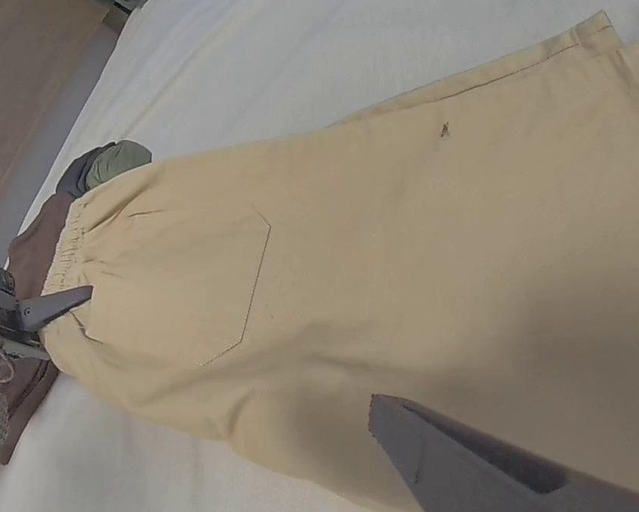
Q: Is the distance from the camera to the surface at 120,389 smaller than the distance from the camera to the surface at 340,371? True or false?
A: False.
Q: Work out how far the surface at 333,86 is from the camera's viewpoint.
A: About 34.2 centimeters.
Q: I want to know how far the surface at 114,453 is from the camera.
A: About 29.9 centimeters.
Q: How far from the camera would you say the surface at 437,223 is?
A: About 22.3 centimeters.
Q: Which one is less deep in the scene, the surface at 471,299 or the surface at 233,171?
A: The surface at 471,299.
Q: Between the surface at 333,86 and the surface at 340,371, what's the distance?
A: About 25.2 centimeters.
